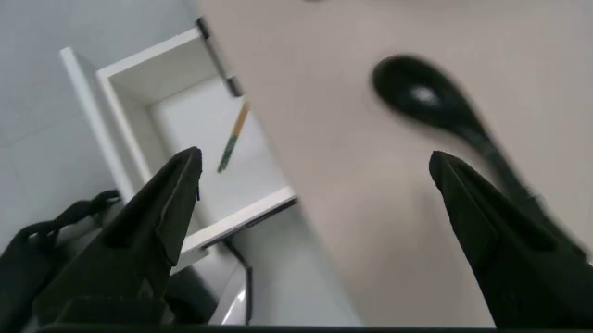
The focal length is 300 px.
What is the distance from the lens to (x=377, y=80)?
7.95 inches

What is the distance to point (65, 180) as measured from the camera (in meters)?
0.985

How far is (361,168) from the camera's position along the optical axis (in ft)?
0.673

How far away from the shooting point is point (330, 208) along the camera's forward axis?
198 mm

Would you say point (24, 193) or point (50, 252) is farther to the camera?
point (24, 193)

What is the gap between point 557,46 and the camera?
0.794 feet

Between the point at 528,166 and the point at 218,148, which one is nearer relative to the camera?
the point at 528,166

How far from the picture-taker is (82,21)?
3.470 ft

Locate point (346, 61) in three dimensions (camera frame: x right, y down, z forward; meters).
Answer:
(0.037, -0.076, 0.219)

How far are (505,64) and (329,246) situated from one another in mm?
199

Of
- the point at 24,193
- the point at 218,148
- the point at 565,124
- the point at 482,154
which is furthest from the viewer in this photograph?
the point at 24,193

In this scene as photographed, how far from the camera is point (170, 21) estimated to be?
1.051 meters

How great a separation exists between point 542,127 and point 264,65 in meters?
0.215

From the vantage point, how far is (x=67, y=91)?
3.364ft

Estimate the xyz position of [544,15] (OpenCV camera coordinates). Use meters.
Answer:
(0.205, -0.125, 0.245)

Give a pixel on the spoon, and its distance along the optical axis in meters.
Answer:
(428, 98), 0.190 meters

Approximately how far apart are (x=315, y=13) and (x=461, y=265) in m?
0.204

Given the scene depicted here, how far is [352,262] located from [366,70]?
0.441ft
